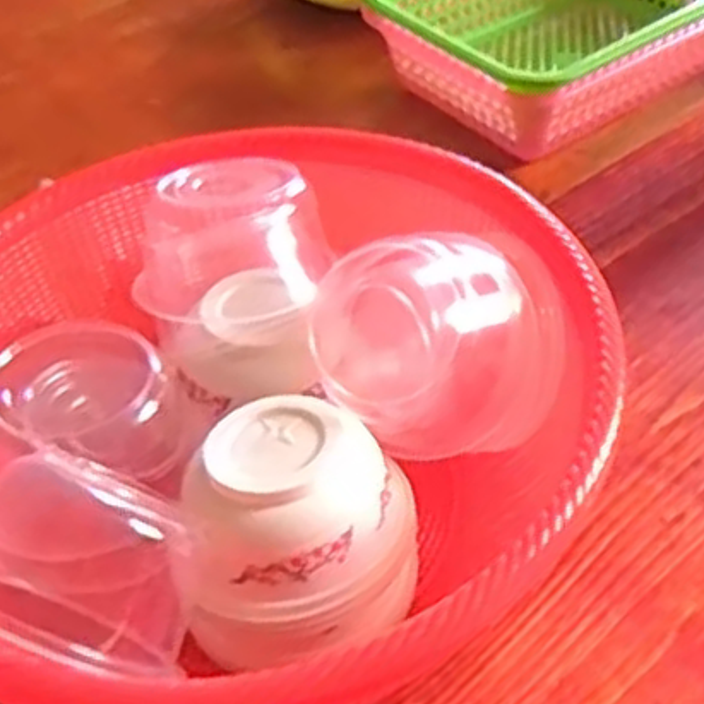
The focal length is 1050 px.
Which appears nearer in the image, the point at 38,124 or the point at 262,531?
the point at 262,531

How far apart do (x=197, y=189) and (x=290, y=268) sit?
0.07 meters

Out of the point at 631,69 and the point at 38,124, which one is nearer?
the point at 631,69

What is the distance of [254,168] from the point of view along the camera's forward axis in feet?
1.95

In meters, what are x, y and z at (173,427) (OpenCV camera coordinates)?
(-0.086, 0.036, 0.536)

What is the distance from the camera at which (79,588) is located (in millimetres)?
510

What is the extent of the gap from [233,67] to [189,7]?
12.7 cm

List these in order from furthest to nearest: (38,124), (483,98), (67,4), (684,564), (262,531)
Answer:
(67,4), (38,124), (483,98), (684,564), (262,531)

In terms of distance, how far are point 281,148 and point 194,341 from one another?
0.419ft

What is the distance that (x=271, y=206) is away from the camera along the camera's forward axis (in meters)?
0.57

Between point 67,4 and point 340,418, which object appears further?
point 67,4

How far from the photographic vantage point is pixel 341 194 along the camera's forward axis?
0.60 meters

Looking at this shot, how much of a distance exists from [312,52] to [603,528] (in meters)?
0.57

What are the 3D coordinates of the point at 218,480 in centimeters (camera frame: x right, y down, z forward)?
(-5.8, 5.5, 48.2)

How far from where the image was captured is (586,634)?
1.696 feet

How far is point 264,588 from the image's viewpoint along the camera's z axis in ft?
1.56

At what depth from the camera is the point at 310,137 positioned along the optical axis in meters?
0.61

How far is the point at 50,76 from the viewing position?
93.2cm

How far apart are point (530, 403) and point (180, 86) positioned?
525mm

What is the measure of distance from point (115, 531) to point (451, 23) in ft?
1.84

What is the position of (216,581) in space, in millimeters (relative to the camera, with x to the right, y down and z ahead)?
(-56, 96, 472)

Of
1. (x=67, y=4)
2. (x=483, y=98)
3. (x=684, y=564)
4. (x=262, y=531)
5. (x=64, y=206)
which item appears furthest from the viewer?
(x=67, y=4)

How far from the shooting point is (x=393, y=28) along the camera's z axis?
0.83m
